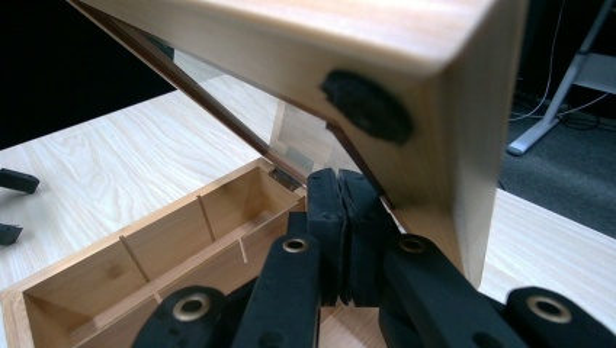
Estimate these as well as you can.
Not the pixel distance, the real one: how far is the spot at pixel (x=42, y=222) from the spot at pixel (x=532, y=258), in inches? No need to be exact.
22
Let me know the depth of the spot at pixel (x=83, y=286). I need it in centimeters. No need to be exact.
25
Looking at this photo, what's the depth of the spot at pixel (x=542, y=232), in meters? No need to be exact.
0.34
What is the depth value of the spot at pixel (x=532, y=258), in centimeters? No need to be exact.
32
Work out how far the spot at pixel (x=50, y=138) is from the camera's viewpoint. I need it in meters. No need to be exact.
0.53
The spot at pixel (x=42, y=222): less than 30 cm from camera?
No
